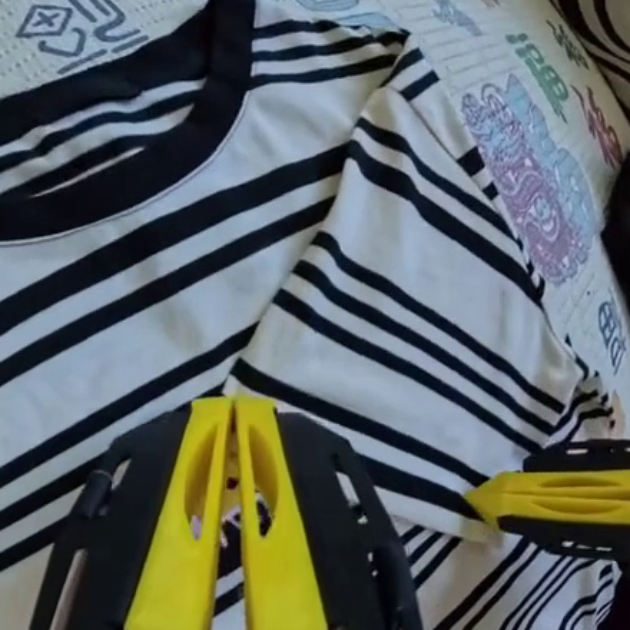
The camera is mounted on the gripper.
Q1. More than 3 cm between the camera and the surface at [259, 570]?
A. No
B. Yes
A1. B. Yes

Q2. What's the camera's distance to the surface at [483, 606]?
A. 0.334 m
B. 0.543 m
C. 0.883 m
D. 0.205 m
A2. D. 0.205 m

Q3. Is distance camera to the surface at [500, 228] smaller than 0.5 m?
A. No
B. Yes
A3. B. Yes

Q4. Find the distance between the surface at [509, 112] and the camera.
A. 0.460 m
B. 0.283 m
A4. B. 0.283 m

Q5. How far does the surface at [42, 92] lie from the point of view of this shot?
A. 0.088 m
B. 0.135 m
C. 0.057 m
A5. B. 0.135 m

